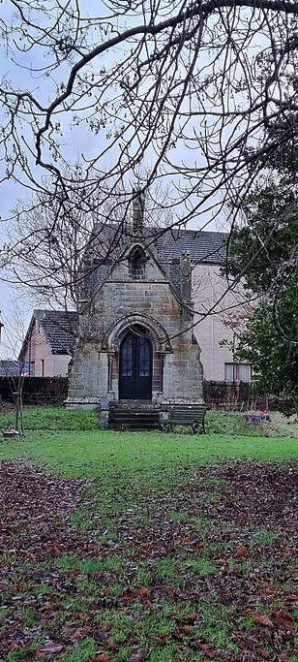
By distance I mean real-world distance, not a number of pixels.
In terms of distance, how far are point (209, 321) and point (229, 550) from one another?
1269 inches

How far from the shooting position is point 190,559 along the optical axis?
6.61 metres

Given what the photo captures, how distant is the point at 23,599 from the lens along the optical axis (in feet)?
18.1

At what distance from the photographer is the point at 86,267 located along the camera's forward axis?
22.3 feet

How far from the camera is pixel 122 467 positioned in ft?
41.9

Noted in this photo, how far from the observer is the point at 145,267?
25.3 metres

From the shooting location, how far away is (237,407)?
29815 mm

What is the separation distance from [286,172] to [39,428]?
14.9 meters

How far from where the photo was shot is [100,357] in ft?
81.3

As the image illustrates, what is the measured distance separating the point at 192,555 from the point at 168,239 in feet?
74.6

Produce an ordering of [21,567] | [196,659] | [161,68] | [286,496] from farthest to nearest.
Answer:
[286,496] → [21,567] → [161,68] → [196,659]

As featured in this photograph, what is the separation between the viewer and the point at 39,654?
14.4ft

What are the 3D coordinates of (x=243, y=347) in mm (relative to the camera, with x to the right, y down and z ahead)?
(1890, 329, 13567)

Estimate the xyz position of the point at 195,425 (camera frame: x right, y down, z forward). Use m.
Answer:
(1.58, 3.17, 22.83)

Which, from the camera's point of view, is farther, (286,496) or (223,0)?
(286,496)

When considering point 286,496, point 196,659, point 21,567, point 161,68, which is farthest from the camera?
point 286,496

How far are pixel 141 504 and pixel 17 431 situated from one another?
11592 millimetres

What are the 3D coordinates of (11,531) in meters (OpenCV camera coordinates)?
(-1.58, 2.30, 7.78)

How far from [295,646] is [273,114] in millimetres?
4205

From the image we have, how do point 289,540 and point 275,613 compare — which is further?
point 289,540

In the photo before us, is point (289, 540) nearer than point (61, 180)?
No

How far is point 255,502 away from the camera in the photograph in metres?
9.45

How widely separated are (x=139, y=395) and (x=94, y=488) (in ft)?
48.2
